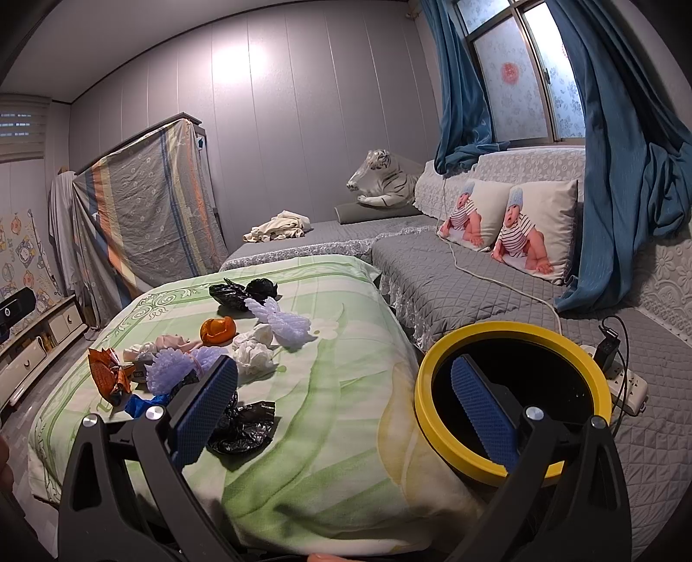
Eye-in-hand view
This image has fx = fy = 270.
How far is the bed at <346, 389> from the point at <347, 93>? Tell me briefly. ~258.0 cm
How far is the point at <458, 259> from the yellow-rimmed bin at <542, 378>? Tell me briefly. ~75.7 cm
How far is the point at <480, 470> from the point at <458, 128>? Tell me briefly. ~201.2 cm
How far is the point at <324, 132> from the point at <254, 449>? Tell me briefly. ~247.5 cm
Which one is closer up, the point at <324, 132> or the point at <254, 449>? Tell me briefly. That would be the point at <254, 449>.
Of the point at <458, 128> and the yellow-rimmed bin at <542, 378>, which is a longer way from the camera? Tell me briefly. I think the point at <458, 128>.
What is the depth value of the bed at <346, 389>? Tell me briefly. 27.4 cm from the camera.
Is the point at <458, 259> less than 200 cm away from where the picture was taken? Yes.
